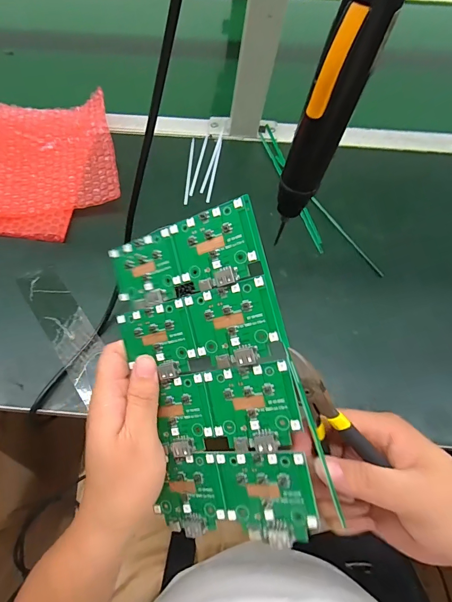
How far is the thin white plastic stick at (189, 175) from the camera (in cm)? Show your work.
Endpoints: (193, 138), (185, 205)
Physical size ≈ 9.3 cm
Size in the image = sqrt((193 - 185)^2 + (205 - 138)^2) = 67 px
Focal length ≈ 350 px
Depth = focal length * physical size / size in the image = 350 * 9.3 / 67 = 48.6 cm
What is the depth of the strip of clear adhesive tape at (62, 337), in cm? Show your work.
Endpoints: (17, 278), (88, 407)
Physical size ≈ 15.6 cm
Size in the image = sqrt((88 - 17)^2 + (407 - 278)^2) = 147 px
Depth = focal length * physical size / size in the image = 350 * 15.6 / 147 = 37.1 cm
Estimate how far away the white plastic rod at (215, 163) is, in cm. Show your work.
Endpoints: (221, 132), (206, 203)
Physical size ≈ 10.1 cm
Size in the image = sqrt((221 - 206)^2 + (203 - 132)^2) = 73 px
Depth = focal length * physical size / size in the image = 350 * 10.1 / 73 = 48.4 cm
